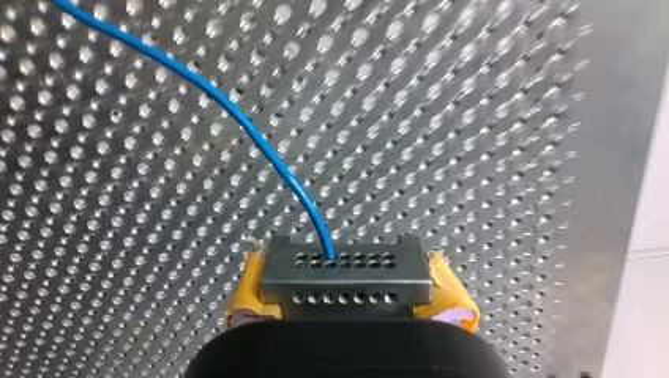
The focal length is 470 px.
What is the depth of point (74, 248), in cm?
37.6
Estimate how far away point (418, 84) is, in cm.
28.6
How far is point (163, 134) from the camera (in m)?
0.31
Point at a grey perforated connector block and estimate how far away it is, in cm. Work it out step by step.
Location: (370, 284)
Edges: (262, 277), (429, 275)
Size in the image = sqrt((429 - 262)^2 + (277 - 275)^2) = 167 px
Actual size ≈ 4.3 cm
Depth = focal length * actual size / size in the image = 470 * 4.3 / 167 = 12.1 cm
